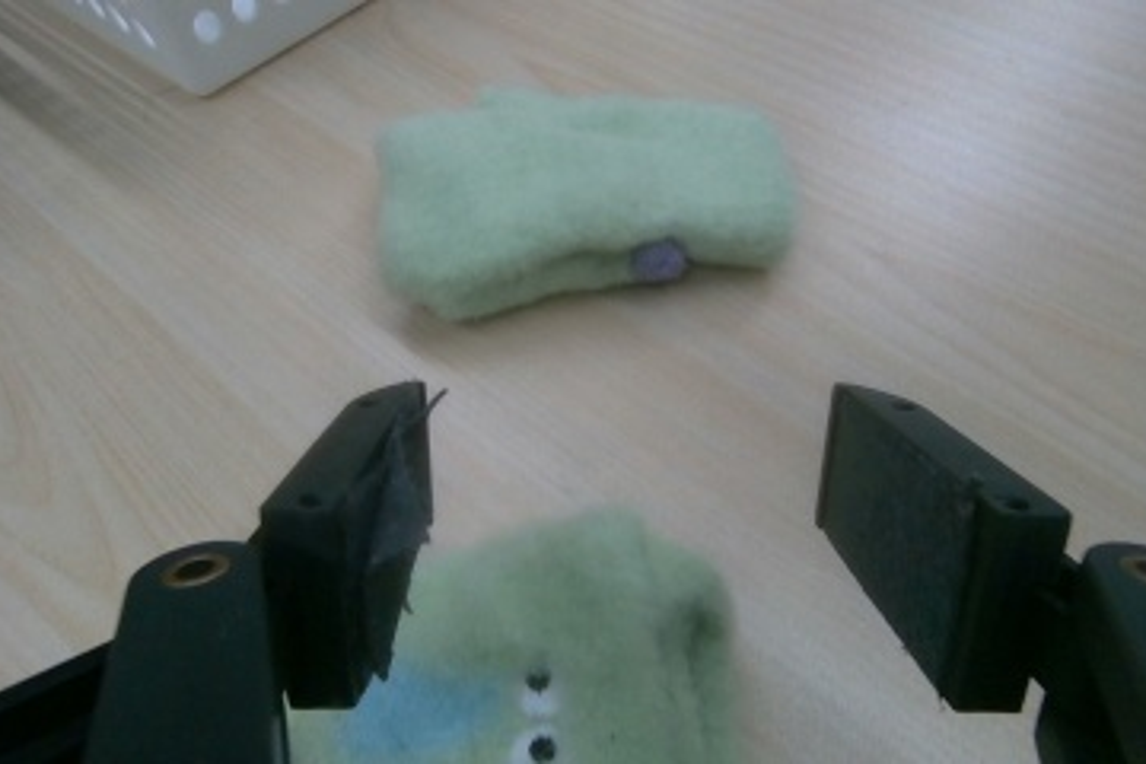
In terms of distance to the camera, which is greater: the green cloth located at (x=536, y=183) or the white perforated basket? The white perforated basket is farther.
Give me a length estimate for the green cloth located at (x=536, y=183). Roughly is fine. Approximately 11 cm.
